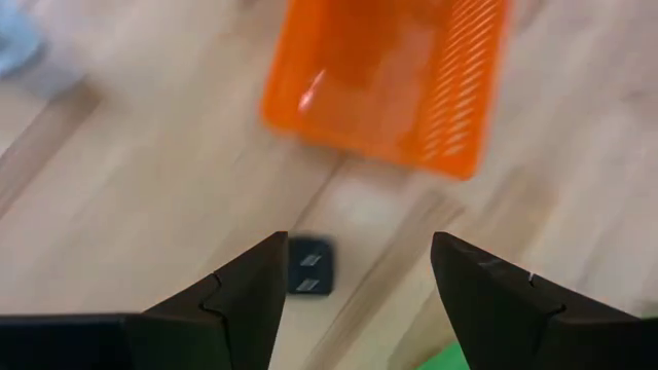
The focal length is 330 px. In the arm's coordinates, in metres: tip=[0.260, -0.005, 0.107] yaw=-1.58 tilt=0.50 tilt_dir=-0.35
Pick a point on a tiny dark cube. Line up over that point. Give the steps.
Tiny dark cube: pixel (309, 280)
Going straight down, the gripper lands at: (321, 239)
Error right in the image ≈ -0.007 m
Error up in the image ≈ -0.025 m
Image right, in the arm's axes = (cos(yaw), sin(yaw)) = (cos(-1.58), sin(-1.58)) = (-0.009, -1.000)
Image up, in the arm's axes = (-sin(yaw), cos(yaw)) = (1.000, -0.009)
Move = error right × image right + error up × image up = -0.007 × (-0.009, -1.000) + (-0.025) × (1.000, -0.009) = (-0.025, 0.007) m
Goal = tip + move = (0.260, -0.005) + (-0.025, 0.007) = (0.235, 0.002) m
Distance to move = √((-0.025)² + 0.007²) = 0.026 m
Lined up before the move (within 0.02 m)? 0.026 ≥ 0.02, so no
